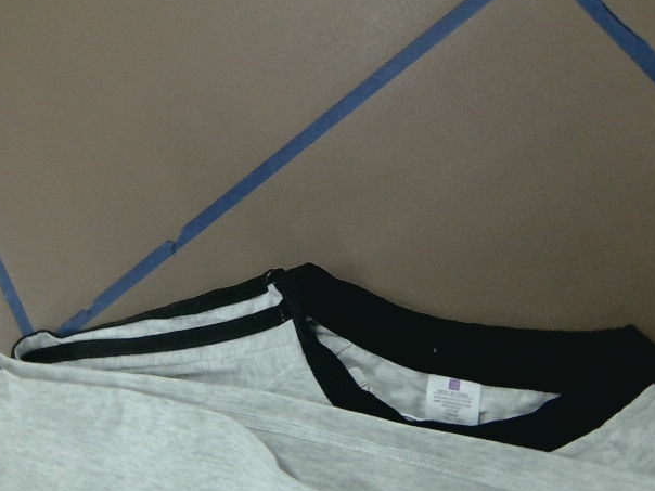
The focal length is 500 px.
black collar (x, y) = (438, 340)
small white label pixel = (453, 393)
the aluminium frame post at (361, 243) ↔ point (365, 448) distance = no aluminium frame post visible
